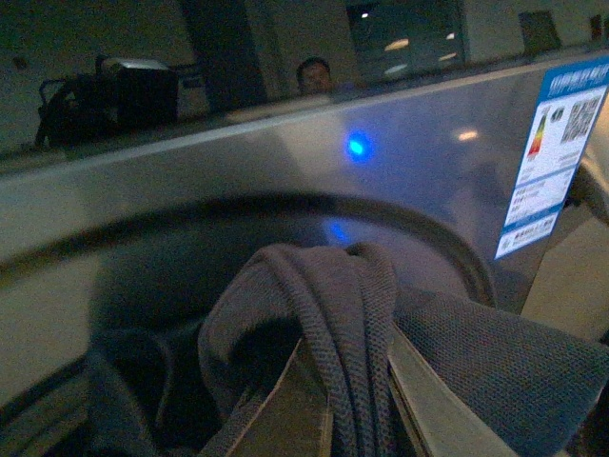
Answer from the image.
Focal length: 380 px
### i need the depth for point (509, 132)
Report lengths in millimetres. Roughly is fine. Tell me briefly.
Close to 210mm.

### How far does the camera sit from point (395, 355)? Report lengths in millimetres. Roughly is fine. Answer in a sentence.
The camera is 72mm from point (395, 355).

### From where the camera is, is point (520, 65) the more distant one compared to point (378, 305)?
yep

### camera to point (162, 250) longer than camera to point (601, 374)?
yep

